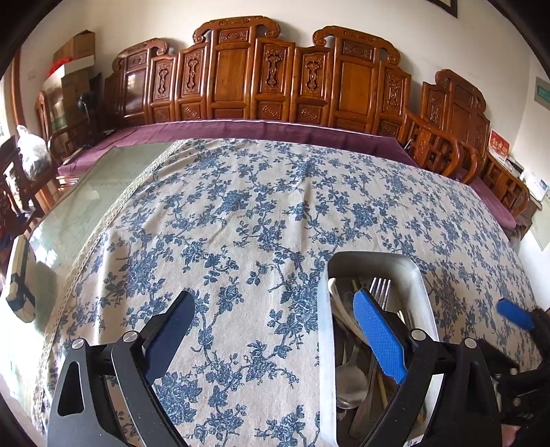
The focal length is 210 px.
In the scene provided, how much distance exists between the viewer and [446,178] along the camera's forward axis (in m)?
0.531

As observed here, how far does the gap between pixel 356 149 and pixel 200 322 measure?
2.918ft

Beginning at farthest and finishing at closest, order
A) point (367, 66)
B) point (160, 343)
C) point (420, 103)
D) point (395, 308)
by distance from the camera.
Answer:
point (420, 103) > point (367, 66) > point (395, 308) > point (160, 343)

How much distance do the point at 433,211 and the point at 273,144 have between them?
442 millimetres

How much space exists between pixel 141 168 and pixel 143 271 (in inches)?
13.05

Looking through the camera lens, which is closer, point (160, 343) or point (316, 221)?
point (160, 343)

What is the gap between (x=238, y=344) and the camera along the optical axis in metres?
0.199

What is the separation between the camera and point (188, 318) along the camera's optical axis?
0.340 feet

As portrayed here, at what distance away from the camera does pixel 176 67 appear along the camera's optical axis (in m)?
0.899

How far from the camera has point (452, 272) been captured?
10.64 inches

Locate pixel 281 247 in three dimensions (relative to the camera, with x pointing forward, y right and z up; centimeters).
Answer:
(29.5, 0.9, -1.8)

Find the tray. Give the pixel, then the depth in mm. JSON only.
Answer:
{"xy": [323, 327], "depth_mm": 188}

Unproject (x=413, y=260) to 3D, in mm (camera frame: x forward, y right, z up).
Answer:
(288, 225, -43)

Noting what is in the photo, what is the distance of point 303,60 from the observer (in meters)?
0.866

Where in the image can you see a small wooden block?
(17, 285)

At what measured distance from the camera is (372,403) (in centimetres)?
15.0

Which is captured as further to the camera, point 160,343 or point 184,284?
point 184,284

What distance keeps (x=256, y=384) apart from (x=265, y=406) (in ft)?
0.082

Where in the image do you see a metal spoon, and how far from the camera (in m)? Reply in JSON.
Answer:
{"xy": [351, 382], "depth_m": 0.161}

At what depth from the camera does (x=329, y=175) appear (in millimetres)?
441
